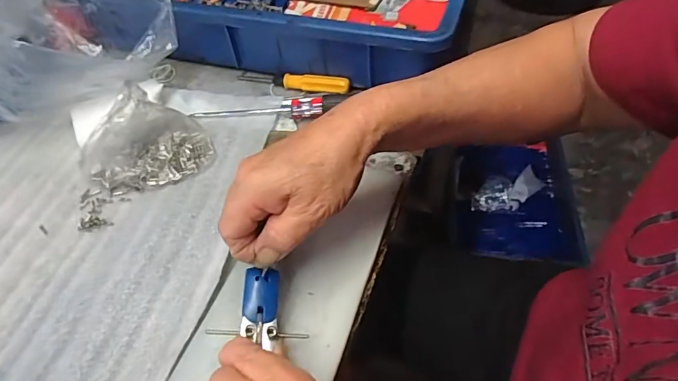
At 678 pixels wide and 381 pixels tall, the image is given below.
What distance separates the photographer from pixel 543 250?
1.088 metres

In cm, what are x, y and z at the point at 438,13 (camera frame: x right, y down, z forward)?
(12.0, -21.3, 53.6)

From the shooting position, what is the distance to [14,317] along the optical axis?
1.009 feet

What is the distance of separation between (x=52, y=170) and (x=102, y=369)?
0.207 metres

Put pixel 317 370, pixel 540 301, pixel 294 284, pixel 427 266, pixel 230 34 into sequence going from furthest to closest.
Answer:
pixel 427 266, pixel 230 34, pixel 540 301, pixel 294 284, pixel 317 370

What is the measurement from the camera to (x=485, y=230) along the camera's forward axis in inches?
43.18

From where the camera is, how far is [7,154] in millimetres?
417

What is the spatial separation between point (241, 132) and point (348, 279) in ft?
0.603

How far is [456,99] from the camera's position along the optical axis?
28.5cm

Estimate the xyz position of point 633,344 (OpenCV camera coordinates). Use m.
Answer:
(0.140, 0.073, 0.211)

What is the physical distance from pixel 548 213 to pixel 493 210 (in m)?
0.153

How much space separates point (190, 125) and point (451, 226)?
0.835 m

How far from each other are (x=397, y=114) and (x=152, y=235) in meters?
0.214

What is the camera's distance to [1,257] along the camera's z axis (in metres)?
0.341

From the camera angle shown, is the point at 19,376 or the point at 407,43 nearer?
the point at 19,376

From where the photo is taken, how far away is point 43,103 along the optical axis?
1.341 feet

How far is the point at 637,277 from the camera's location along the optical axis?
0.719 feet

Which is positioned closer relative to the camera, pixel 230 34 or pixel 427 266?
pixel 230 34

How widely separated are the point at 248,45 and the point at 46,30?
0.761 ft

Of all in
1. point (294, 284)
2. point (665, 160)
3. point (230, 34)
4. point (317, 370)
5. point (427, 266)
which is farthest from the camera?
point (427, 266)

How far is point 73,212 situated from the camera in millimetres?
366

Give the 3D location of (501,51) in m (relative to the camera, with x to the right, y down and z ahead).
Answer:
(0.112, -0.096, 0.308)

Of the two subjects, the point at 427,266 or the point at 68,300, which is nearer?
the point at 68,300
